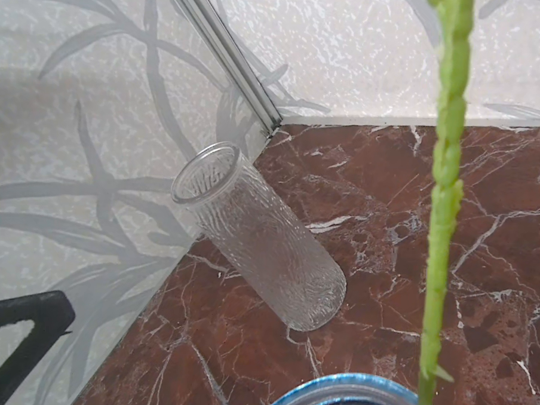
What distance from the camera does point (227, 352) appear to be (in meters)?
0.50

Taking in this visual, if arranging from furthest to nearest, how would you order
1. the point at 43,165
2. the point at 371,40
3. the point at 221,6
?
the point at 221,6 > the point at 43,165 > the point at 371,40

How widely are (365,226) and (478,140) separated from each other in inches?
7.09

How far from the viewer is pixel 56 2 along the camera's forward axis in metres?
0.61

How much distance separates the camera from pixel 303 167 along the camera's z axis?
0.65m

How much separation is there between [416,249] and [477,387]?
15.4 centimetres

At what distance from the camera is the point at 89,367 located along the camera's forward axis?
2.283 feet

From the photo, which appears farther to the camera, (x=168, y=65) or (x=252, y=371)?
(x=168, y=65)

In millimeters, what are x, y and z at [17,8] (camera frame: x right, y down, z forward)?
(-298, -226, 590)

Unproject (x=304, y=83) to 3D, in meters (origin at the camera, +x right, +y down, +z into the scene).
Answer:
(0.066, -0.194, 0.713)

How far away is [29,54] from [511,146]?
2.029 ft

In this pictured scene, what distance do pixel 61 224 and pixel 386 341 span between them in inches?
19.09

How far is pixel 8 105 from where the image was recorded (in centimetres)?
59.7

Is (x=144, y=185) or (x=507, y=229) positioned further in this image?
(x=144, y=185)

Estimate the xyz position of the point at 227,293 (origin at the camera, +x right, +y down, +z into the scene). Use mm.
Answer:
(-49, 112, 561)

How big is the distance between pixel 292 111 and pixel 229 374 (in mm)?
480

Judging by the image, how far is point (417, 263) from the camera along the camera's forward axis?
41.7 cm

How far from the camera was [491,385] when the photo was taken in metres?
0.30

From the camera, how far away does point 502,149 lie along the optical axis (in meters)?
0.45

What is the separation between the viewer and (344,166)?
1.945ft

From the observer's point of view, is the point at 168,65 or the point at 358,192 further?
the point at 168,65

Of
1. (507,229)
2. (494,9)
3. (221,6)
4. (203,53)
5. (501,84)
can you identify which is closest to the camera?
(507,229)

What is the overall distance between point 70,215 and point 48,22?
0.791 ft
